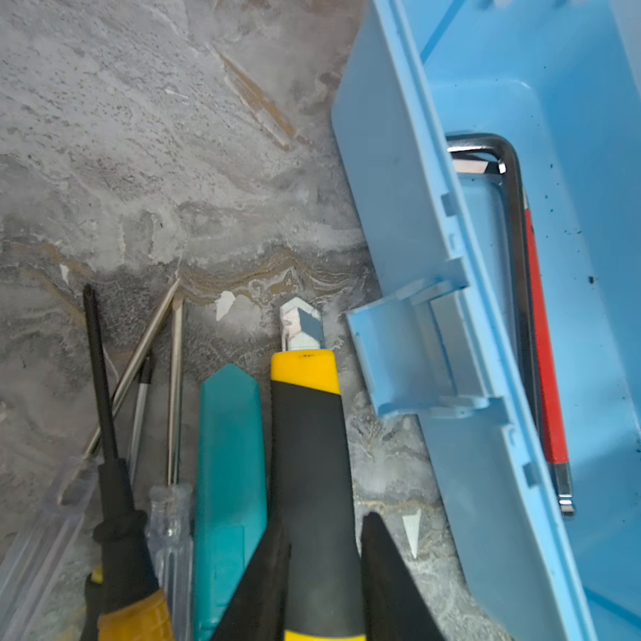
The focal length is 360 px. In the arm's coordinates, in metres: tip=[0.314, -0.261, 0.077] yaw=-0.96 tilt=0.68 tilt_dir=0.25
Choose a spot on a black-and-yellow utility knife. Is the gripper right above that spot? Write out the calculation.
Black-and-yellow utility knife: at (310, 444)
Going straight down, the gripper lands at: (283, 488)
Offset right in the image ~ 0.011 m
Offset up in the image ~ 0.016 m
Image right, in the arm's axes = (cos(yaw), sin(yaw)) = (cos(-0.96), sin(-0.96)) = (0.574, -0.819)
Image up, in the arm's axes = (-sin(yaw), cos(yaw)) = (0.819, 0.574)
Move = offset right * image right + offset up * image up = 0.011 * (0.574, -0.819) + 0.016 * (0.819, 0.574) = (0.019, 0.000) m
New position = tip + move = (0.314, -0.261) + (0.019, 0.000) = (0.333, -0.261) m
Length of the move = sqrt(0.019**2 + 0.000**2) = 0.019 m
Lined up (within 0.02 m)? 0.019 < 0.02, so yes
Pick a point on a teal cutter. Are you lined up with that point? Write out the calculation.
Teal cutter: at (230, 472)
Going straight down, the gripper lands at: (283, 488)
Offset right in the image ~ -0.021 m
Offset up in the image ~ 0.006 m
Image right, in the arm's axes = (cos(yaw), sin(yaw)) = (cos(-0.96), sin(-0.96)) = (0.574, -0.819)
Image up, in the arm's axes = (-sin(yaw), cos(yaw)) = (0.819, 0.574)
Move = offset right * image right + offset up * image up = -0.021 * (0.574, -0.819) + 0.006 * (0.819, 0.574) = (-0.007, 0.021) m
New position = tip + move = (0.314, -0.261) + (-0.007, 0.021) = (0.307, -0.240) m
Length of the move = sqrt((-0.007)**2 + 0.021**2) = 0.022 m
Lined up (within 0.02 m)? 0.022 >= 0.02, so no
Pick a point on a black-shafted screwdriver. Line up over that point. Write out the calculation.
Black-shafted screwdriver: at (110, 444)
Going straight down, the gripper lands at: (283, 488)
Offset right in the image ~ -0.064 m
Offset up in the image ~ 0.019 m
Image right, in the arm's axes = (cos(yaw), sin(yaw)) = (cos(-0.96), sin(-0.96)) = (0.574, -0.819)
Image up, in the arm's axes = (-sin(yaw), cos(yaw)) = (0.819, 0.574)
Move = offset right * image right + offset up * image up = -0.064 * (0.574, -0.819) + 0.019 * (0.819, 0.574) = (-0.021, 0.063) m
New position = tip + move = (0.314, -0.261) + (-0.021, 0.063) = (0.293, -0.198) m
Length of the move = sqrt((-0.021)**2 + 0.063**2) = 0.066 m
Lined up before the move (within 0.02 m)? 0.066 >= 0.02, so no
